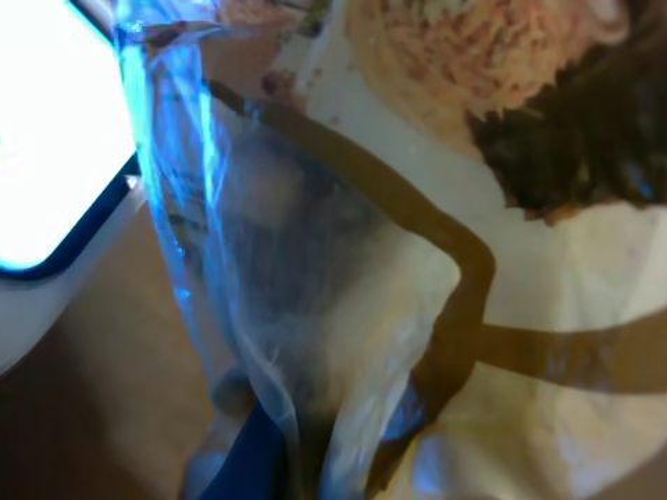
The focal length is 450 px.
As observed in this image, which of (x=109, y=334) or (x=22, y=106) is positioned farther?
(x=109, y=334)

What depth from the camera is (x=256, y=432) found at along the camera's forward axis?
0.072 meters

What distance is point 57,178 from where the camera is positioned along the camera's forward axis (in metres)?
0.132

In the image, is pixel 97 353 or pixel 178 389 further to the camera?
pixel 178 389

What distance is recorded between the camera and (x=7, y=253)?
0.406 ft

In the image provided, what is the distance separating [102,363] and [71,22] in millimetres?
138

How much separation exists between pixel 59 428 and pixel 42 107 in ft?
0.416

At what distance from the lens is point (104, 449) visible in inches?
7.55

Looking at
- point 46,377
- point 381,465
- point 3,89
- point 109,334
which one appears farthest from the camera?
point 109,334

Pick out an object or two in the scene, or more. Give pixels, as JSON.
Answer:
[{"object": "packet", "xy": [557, 279]}]

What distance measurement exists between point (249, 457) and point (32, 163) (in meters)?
0.112

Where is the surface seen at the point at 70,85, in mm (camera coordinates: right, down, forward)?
(-79, -50, 134)

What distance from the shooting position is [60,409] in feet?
0.597

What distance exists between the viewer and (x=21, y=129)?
0.412ft

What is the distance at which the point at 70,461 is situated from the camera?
18.0cm

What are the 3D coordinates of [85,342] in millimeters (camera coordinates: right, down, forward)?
(-108, 40, 196)

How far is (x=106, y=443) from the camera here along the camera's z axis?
19.3cm

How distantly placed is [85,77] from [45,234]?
5.0 cm
